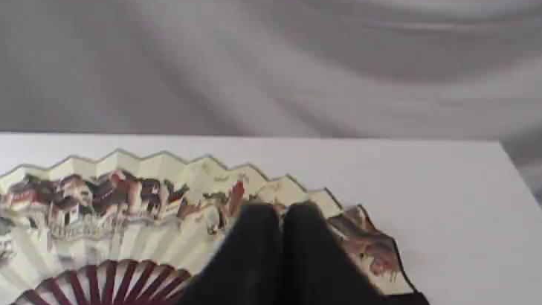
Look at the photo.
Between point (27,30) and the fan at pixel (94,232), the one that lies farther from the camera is point (27,30).
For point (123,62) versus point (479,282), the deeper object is point (123,62).
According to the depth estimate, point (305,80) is 1.6 metres from the camera.
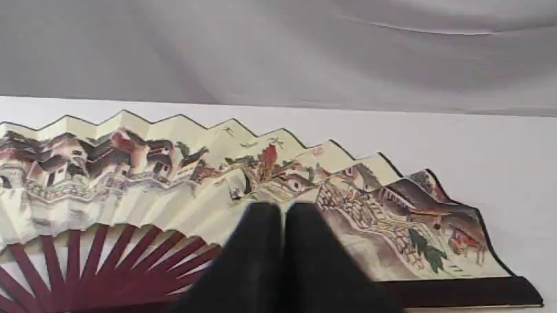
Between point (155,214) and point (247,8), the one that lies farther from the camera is point (247,8).
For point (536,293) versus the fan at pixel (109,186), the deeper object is the fan at pixel (109,186).
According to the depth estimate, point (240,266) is 0.1 metres from the camera.
